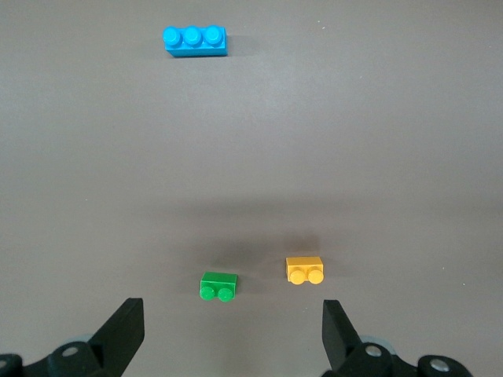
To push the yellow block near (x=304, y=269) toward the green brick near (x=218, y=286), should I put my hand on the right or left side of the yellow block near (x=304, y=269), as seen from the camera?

Right

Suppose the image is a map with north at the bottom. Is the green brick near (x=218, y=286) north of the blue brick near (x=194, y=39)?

Yes

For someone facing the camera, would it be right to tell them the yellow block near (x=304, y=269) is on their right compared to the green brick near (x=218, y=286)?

No

